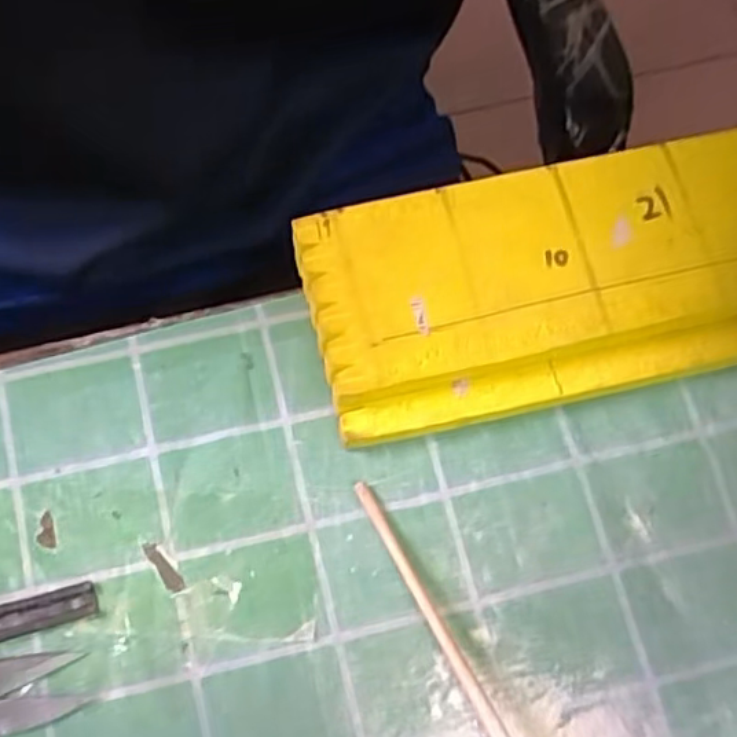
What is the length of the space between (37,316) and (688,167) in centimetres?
29.2

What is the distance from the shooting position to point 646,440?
0.29 metres

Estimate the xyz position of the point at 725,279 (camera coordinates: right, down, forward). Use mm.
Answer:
(122, -29, 285)

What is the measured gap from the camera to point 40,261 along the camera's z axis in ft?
1.18

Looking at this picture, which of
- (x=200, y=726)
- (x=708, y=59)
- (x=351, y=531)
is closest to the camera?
(x=200, y=726)

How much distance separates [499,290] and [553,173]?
52mm

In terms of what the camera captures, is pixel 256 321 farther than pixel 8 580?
Yes

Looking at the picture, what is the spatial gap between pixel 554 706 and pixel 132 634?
0.459 ft

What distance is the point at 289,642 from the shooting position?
25.2 cm

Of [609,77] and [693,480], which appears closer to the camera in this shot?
[693,480]

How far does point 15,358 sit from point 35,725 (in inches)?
4.99

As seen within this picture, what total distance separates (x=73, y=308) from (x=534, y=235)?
223 millimetres

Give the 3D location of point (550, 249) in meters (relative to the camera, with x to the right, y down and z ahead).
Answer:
(0.062, -0.040, 0.284)

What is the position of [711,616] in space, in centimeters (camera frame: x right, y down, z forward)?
(11.6, 8.4, 26.7)

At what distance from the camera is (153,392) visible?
279mm

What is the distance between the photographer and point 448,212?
28.5 cm

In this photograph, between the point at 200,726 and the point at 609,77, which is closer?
the point at 200,726

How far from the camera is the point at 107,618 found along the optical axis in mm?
249

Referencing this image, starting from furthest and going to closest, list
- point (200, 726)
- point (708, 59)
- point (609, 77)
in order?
point (708, 59)
point (609, 77)
point (200, 726)

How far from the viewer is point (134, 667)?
24.5 cm

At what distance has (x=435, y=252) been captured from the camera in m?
0.28

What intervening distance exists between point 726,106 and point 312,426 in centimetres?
119.7

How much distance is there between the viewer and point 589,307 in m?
0.28
